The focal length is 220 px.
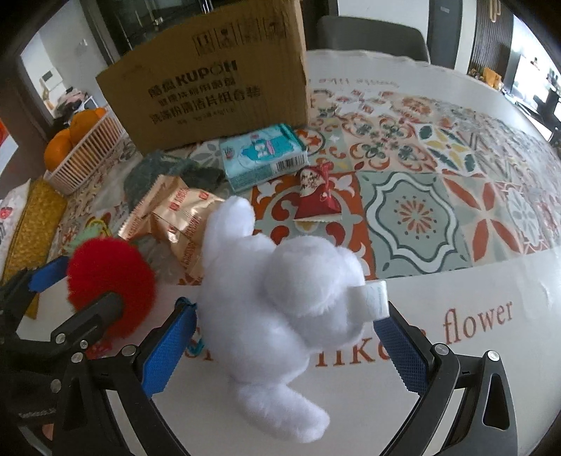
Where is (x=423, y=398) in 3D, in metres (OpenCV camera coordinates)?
(0.043, 0.048, 0.042)

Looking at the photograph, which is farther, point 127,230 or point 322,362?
point 127,230

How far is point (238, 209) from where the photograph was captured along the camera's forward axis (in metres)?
0.134

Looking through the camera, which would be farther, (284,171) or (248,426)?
(284,171)

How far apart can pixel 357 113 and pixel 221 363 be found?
28.9cm

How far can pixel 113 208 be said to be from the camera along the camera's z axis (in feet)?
0.716

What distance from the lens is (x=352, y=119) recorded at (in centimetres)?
22.2

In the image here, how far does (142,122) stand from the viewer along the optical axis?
0.193 m

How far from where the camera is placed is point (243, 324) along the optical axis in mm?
87

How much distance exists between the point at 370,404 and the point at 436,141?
0.910 ft

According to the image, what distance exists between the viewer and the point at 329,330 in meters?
0.088

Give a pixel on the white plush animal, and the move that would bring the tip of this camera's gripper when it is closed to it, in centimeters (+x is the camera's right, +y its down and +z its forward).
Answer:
(280, 294), offset (-0.2, -1.5, -4.5)

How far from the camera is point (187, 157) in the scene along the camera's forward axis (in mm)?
229

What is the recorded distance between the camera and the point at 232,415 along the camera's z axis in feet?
0.355

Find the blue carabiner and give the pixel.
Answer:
[193,346]

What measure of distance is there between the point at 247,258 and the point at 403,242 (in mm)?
117

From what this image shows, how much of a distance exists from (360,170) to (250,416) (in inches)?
7.94

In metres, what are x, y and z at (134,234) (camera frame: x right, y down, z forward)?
(-0.116, -0.005, 0.139)
